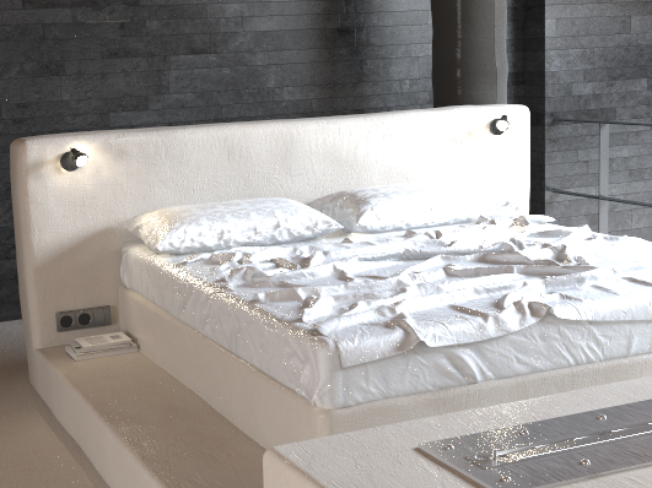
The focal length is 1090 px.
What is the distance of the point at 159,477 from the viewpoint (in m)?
3.19

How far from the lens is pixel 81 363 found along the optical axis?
172 inches

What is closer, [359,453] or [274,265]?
[359,453]

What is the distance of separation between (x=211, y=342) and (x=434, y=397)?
0.93 metres

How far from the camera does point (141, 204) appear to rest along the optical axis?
476cm

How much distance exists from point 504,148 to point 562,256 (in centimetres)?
159

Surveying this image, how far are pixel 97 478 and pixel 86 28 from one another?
122 inches

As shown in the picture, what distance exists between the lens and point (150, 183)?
4.77m

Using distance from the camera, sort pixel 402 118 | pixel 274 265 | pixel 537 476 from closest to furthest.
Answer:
1. pixel 537 476
2. pixel 274 265
3. pixel 402 118

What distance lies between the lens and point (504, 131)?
18.2 feet

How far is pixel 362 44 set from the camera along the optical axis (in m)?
6.84

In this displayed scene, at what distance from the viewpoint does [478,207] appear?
16.4ft

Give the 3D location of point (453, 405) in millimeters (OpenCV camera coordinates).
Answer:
(365, 467, 3219)

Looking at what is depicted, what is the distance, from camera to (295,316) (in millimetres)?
3317

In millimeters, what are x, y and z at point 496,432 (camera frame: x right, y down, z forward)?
(367, 409, 2427)

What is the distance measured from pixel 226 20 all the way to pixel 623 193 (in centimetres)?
308

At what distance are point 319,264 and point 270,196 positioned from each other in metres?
0.99

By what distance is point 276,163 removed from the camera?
503 cm

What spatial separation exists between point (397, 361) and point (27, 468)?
1503mm

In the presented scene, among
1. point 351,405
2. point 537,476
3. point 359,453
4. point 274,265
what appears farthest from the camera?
point 274,265

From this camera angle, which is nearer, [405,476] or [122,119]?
[405,476]

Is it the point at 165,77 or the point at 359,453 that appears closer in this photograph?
the point at 359,453

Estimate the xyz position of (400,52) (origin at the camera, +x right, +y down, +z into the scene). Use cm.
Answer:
(47, -122, 698)
